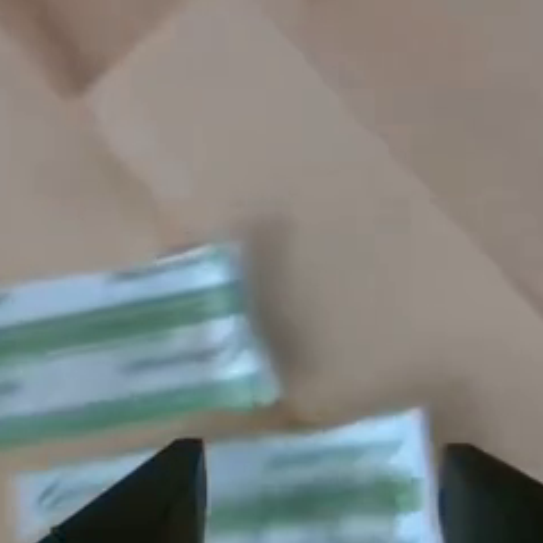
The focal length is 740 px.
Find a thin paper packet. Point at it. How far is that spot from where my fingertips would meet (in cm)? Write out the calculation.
Where the fingertips would meet: at (339, 487), depth ≈ 11.0 cm
Thin paper packet: at (35, 362), depth ≈ 16.4 cm
Forward = object depth - fingertip depth = 16.4 - 11.0 = 5.4 cm
Right of the fingertips ≈ -6.3 cm
Down from the fingertips ≈ -1.8 cm
Straight-line distance = √(forward² + right² + down²) = √(5.4² + (-6.3)² + (-1.8)²) = 8.5 cm
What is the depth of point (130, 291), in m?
0.163
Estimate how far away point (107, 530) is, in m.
0.076
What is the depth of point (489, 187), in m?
0.159
